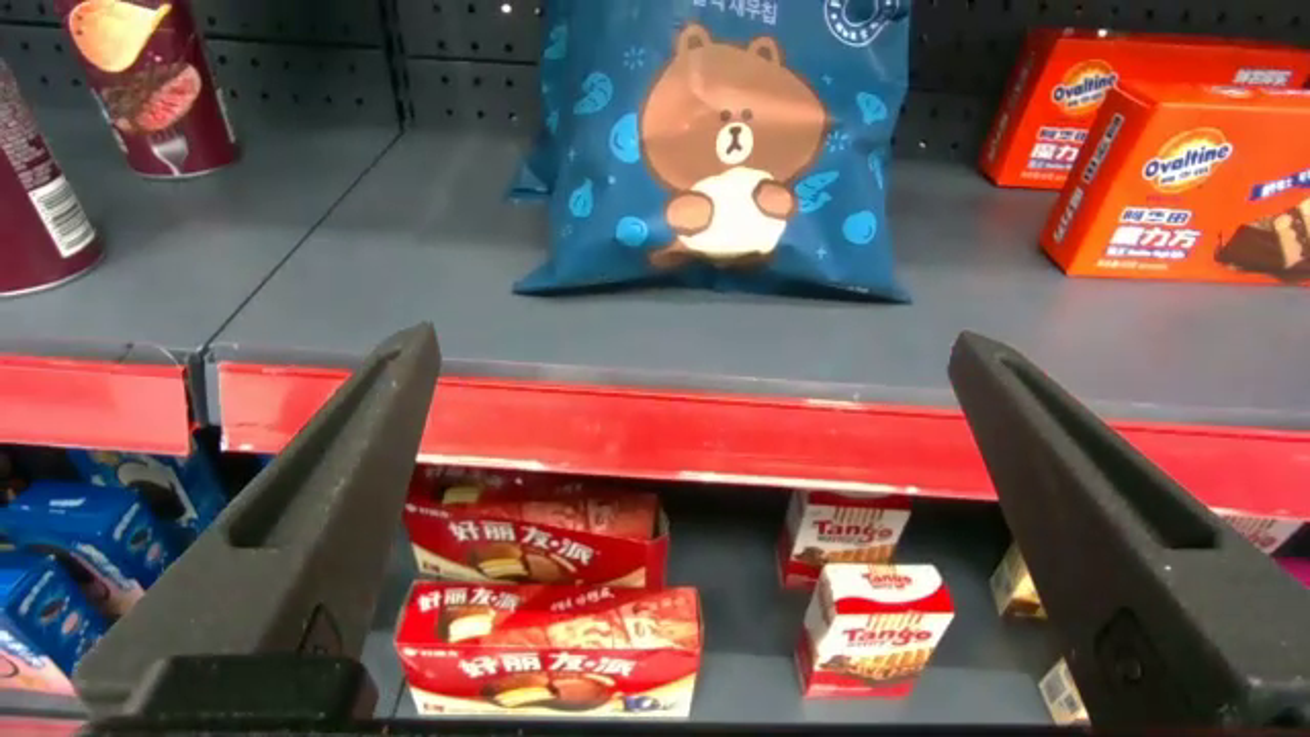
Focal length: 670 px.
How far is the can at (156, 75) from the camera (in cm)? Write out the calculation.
True size ≈ 6.8 cm
Opposite edges: (97, 101), (204, 55)
Apparent size = √((204 − 97)² + (101 − 55)²) = 116 px
Depth = focal length × true size ÷ apparent size = 670 × 6.8 ÷ 116 = 39.3 cm
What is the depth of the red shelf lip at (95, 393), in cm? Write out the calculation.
True size ≈ 4.0 cm
Opposite edges: (92, 446), (98, 361)
Apparent size = √((98 − 92)² + (446 − 361)²) = 85 px
Depth = focal length × true size ÷ apparent size = 670 × 4.0 ÷ 85 = 31.5 cm
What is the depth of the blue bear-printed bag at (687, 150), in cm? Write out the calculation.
True size ≈ 16.1 cm
Opposite edges: (555, 150), (887, 150)
Apparent size = 887 − 555 = 332 px
Depth = focal length × true size ÷ apparent size = 670 × 16.1 ÷ 332 = 32.5 cm
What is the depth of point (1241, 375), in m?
0.318
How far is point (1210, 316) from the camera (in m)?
0.358
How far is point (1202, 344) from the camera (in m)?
0.337
